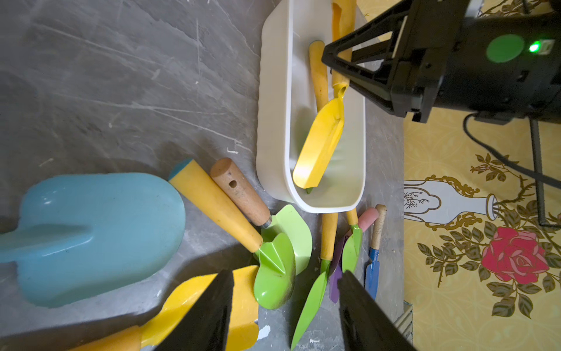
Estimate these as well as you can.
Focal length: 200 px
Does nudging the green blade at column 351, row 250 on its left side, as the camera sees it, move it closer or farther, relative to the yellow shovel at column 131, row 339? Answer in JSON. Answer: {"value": "farther"}
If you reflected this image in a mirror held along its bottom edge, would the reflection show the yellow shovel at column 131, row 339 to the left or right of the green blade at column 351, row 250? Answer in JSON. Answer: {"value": "left"}
